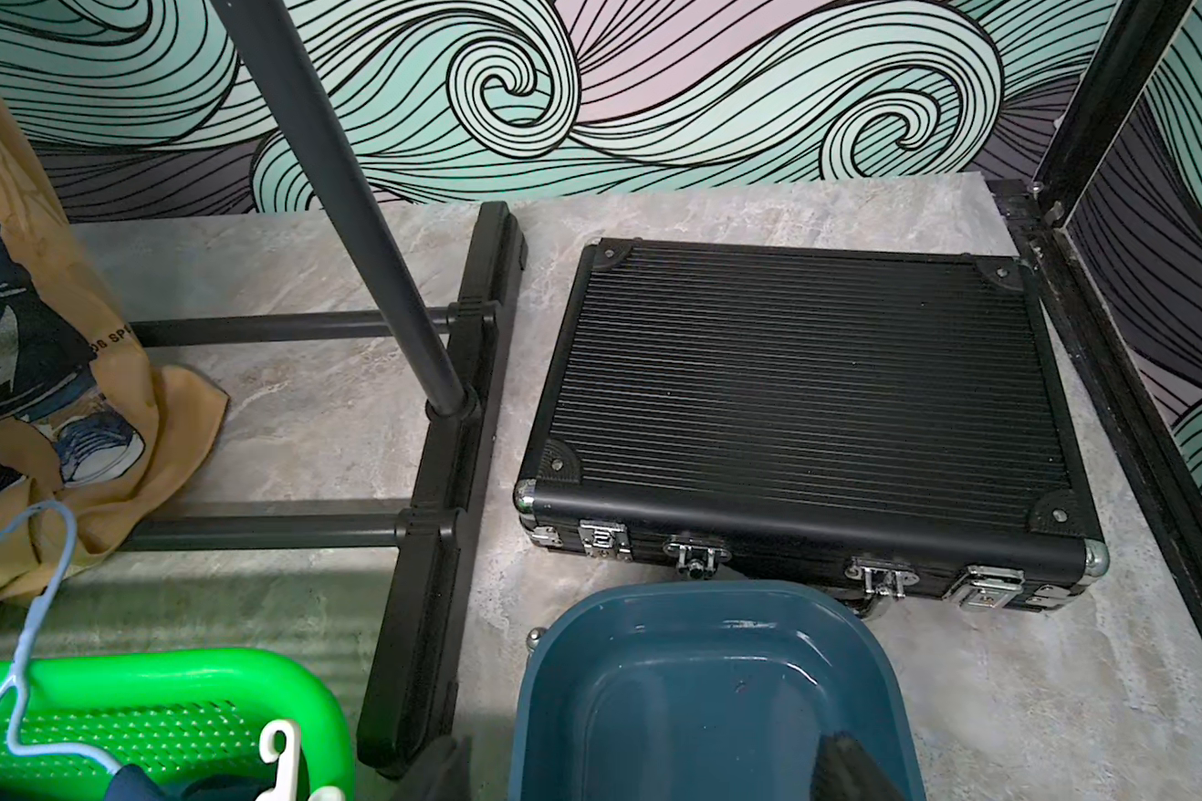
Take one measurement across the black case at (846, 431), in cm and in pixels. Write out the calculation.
Real span ≈ 29.4 cm
Edges: (534, 417), (1077, 442)
Apparent span = √((1077 − 534)² + (442 − 417)²) = 544 px
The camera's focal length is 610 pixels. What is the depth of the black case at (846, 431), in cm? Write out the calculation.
Distance = focal length × real span ÷ apparent span = 610 × 29.4 ÷ 544 = 33.0 cm
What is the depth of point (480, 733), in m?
0.325
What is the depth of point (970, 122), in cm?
51.2
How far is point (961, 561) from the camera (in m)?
0.298
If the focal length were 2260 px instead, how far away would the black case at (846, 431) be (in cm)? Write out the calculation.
Distance = focal length × real span ÷ apparent span = 2260 × 29.4 ÷ 544 = 122.1 cm
